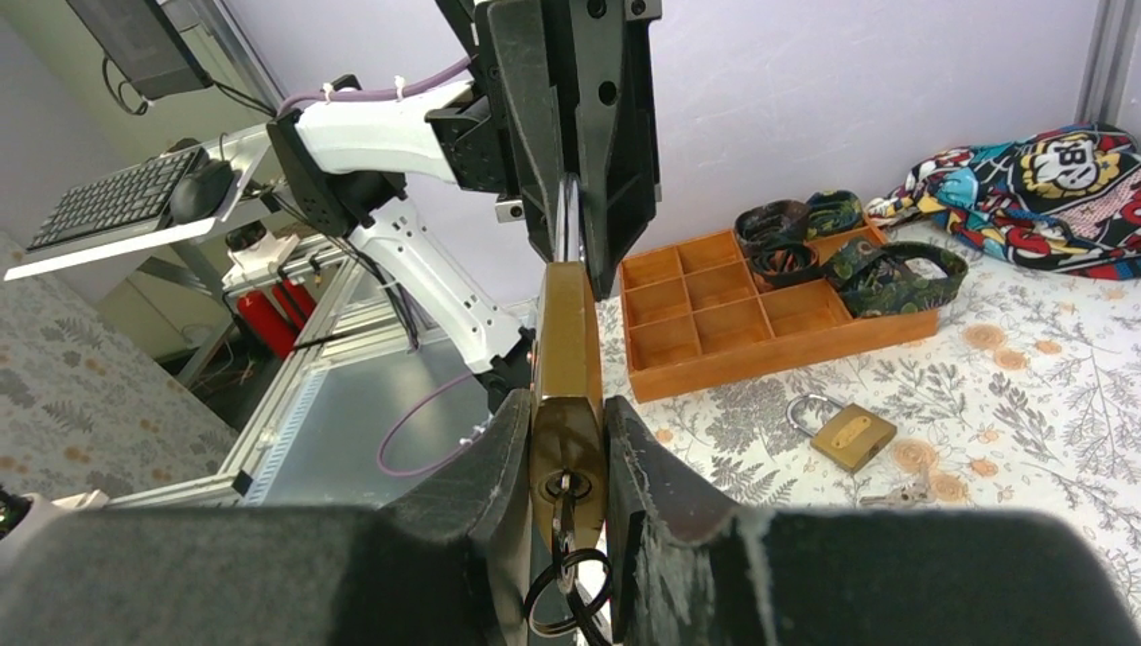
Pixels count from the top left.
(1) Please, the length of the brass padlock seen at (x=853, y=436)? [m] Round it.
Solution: Around 0.11 meters
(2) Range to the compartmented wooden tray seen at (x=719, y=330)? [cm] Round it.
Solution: Around 73 centimeters
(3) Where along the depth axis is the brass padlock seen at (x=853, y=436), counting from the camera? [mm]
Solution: Around 566 millimeters
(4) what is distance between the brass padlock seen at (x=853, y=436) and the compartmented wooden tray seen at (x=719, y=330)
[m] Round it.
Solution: Around 0.22 meters
